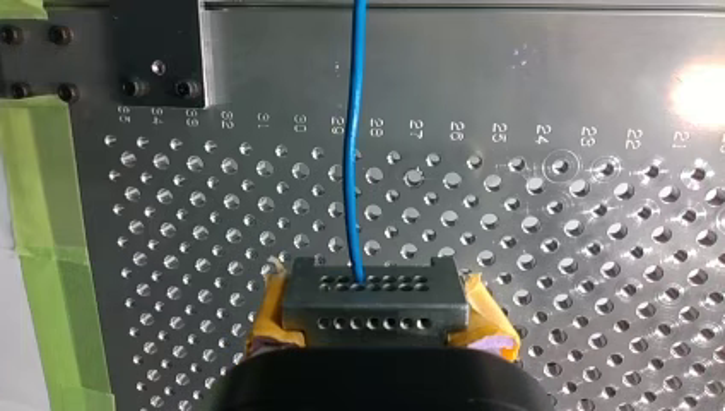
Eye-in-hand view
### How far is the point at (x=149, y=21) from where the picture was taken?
26.0 cm.

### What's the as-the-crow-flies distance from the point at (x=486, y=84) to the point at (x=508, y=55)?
1.6 cm.

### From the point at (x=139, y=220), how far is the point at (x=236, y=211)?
6.2 cm.

